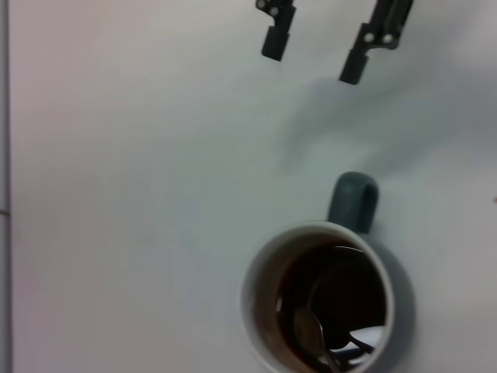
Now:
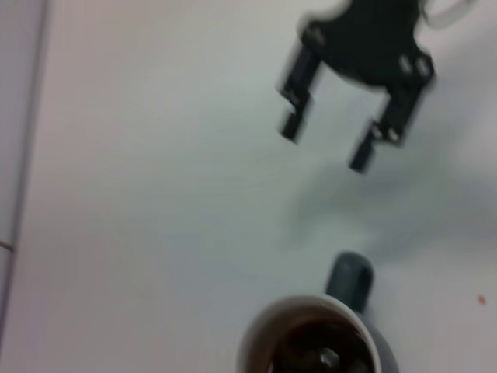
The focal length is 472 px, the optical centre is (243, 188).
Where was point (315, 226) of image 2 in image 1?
[311, 149]
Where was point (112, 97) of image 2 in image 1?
[78, 38]
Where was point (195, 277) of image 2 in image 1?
[194, 218]
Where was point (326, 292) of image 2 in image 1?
[327, 219]
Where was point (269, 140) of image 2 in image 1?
[251, 62]
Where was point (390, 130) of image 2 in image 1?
[385, 33]
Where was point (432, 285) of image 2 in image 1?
[439, 195]
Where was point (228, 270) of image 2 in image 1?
[226, 206]
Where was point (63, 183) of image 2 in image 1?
[44, 137]
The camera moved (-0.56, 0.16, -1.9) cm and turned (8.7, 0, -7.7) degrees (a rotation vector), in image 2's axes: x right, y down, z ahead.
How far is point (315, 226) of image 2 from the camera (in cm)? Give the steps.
In image 1: (311, 149)
Lens distortion: small
Without the rotation = (311, 149) rotated by (-8.7, 0, 7.7) degrees = (311, 230)
Shift in x = 311 − 315 = -4 px, too small to triangulate
Depth by eye ≈ 32.7 cm
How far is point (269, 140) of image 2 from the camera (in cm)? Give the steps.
In image 1: (251, 62)
Lens distortion: small
Without the rotation = (251, 62) rotated by (-8.7, 0, 7.7) degrees = (262, 138)
Shift in x = 262 − 269 = -7 px, too small to triangulate
Depth by eye ≈ 37.4 cm
